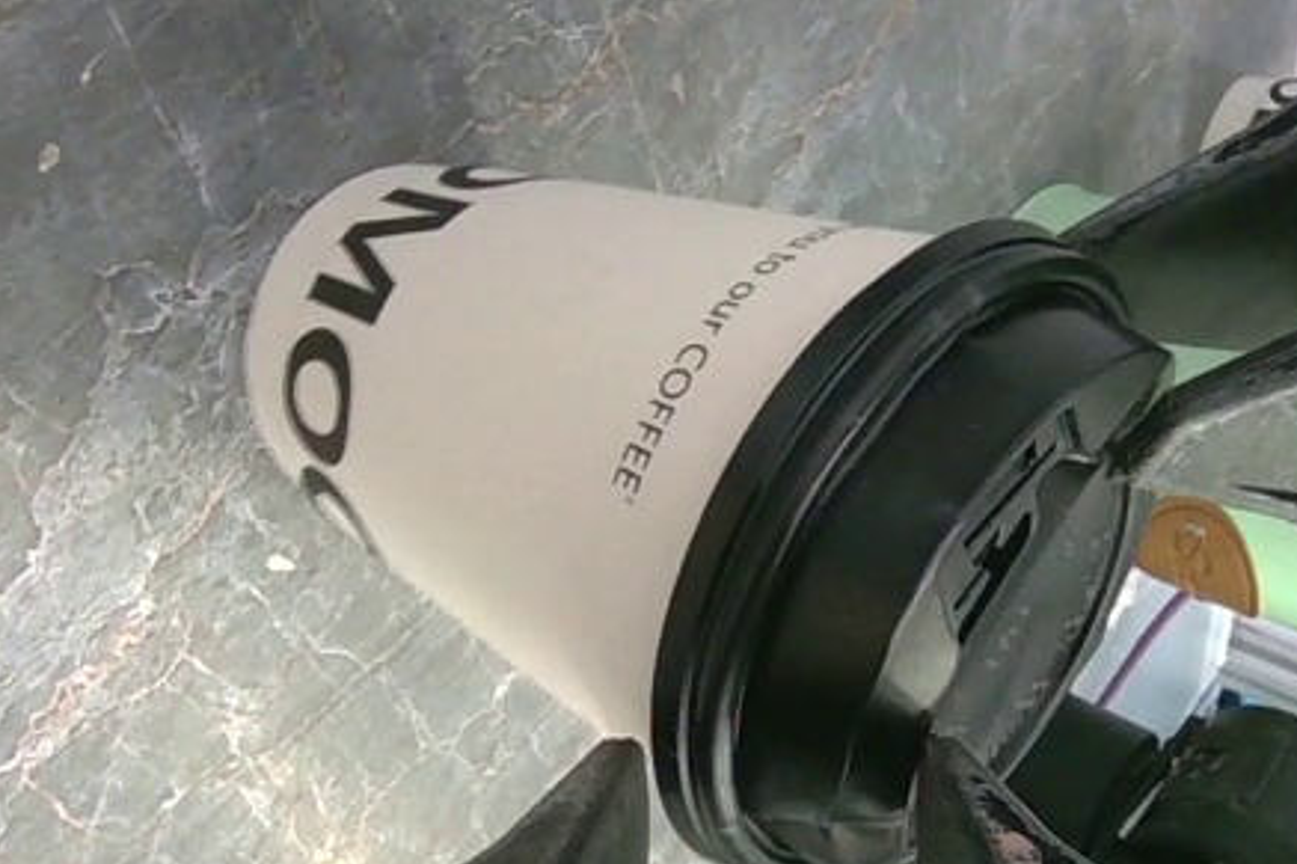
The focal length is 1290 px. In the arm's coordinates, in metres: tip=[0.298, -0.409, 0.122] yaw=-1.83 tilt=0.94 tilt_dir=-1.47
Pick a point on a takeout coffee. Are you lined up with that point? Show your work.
Takeout coffee: at (506, 473)
Where the gripper would land if lowered vertically: (536, 630)
Gap right in the picture ≈ -0.001 m
Gap up in the picture ≈ 0.024 m
Picture right, in the arm's axes = (cos(yaw), sin(yaw)) = (cos(-1.83), sin(-1.83)) = (-0.256, -0.967)
Picture up, in the arm's axes = (-sin(yaw), cos(yaw)) = (0.967, -0.256)
Move = gap right × picture right + gap up × picture up = -0.001 × (-0.256, -0.967) + 0.024 × (0.967, -0.256) = (0.023, -0.005) m
Target = tip + move = (0.298, -0.409) + (0.023, -0.005) = (0.321, -0.414) m
Distance to move = √(0.023² + (-0.005)²) = 0.024 m
Lined up (within 0.02 m)? 0.024 ≥ 0.02, so no
